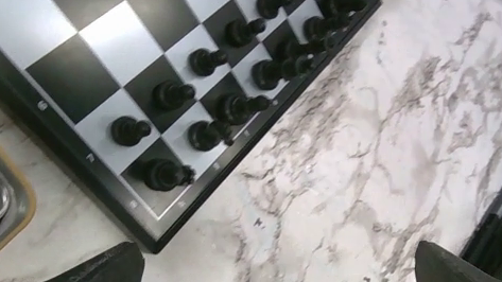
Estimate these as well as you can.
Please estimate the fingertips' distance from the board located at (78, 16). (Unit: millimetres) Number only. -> 159
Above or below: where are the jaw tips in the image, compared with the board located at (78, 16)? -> below
